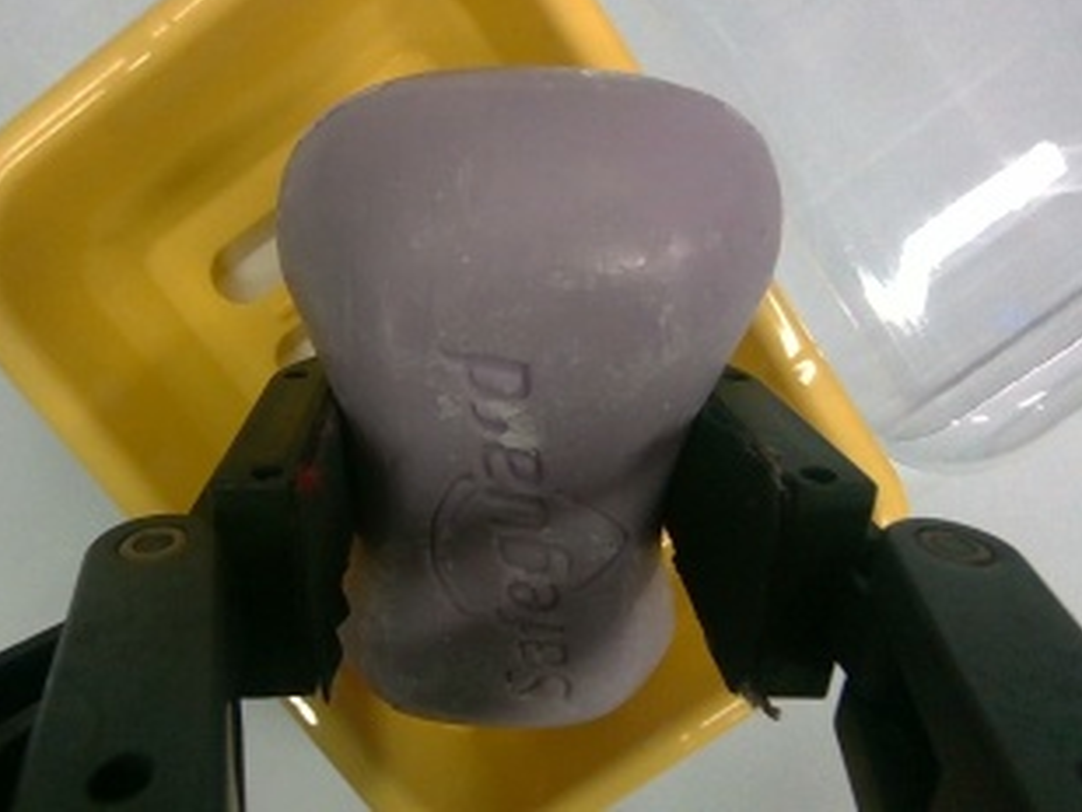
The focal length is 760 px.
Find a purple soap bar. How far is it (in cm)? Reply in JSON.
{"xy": [526, 211], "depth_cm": 6.6}
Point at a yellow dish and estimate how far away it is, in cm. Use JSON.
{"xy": [120, 187], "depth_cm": 11.4}
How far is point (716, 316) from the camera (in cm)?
7.0
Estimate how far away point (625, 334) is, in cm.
6.7
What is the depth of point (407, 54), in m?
0.119
